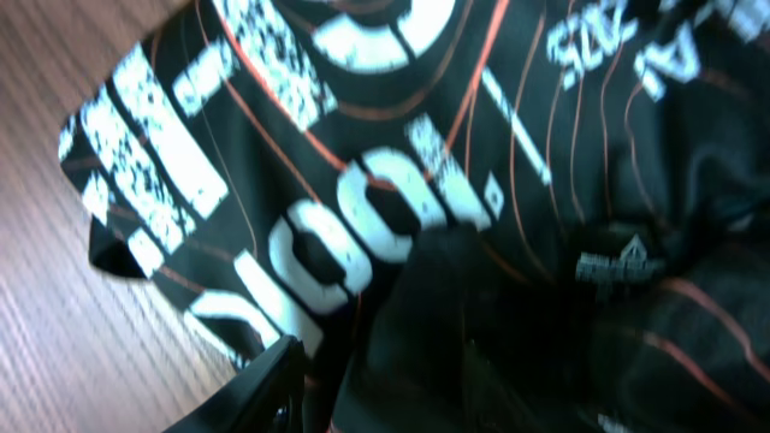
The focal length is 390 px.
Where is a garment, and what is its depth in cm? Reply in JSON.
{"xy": [306, 130], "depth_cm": 9.4}
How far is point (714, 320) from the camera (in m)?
0.075
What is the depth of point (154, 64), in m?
0.096
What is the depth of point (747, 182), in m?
0.086
